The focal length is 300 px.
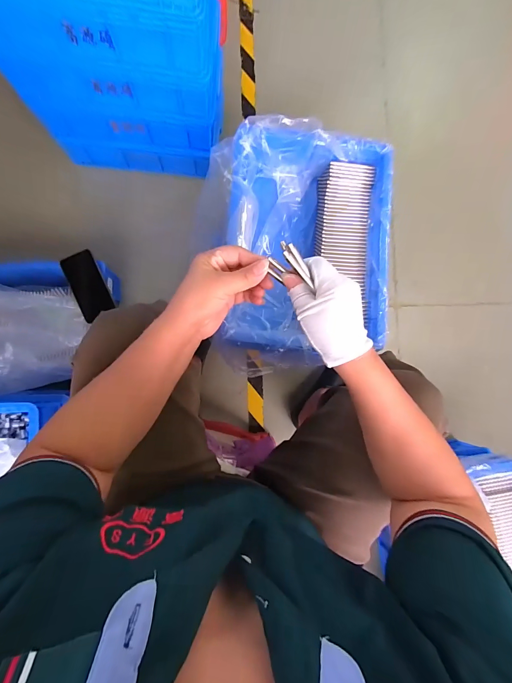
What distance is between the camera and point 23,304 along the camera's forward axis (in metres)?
0.665

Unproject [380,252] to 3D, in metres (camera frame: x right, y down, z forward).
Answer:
(0.238, -0.170, 0.582)

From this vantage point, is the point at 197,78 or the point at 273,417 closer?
the point at 197,78

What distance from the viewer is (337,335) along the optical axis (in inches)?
12.33

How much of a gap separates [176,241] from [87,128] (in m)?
0.318

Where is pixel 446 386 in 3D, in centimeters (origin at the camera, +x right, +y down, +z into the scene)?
(71.4, 16.8, 114.1)

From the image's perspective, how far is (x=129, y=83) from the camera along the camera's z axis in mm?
597

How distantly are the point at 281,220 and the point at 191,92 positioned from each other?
29.9 cm

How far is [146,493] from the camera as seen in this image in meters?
0.381

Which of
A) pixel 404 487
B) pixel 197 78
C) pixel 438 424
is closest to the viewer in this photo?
pixel 404 487

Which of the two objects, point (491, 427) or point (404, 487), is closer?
point (404, 487)

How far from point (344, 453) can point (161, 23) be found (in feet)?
2.325

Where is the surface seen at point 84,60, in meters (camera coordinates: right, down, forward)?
(-0.318, -0.520, 0.564)

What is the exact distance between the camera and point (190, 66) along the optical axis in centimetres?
55.4

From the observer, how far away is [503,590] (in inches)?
9.93

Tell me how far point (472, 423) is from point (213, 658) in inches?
48.54

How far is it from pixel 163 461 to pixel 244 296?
249 mm

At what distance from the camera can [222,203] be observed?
0.568m

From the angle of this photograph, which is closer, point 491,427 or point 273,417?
point 273,417

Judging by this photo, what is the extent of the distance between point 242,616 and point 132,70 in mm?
813

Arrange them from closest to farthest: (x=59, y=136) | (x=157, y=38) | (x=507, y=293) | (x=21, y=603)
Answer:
(x=21, y=603) < (x=157, y=38) < (x=59, y=136) < (x=507, y=293)

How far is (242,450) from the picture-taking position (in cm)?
62.1

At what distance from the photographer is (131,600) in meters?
0.160
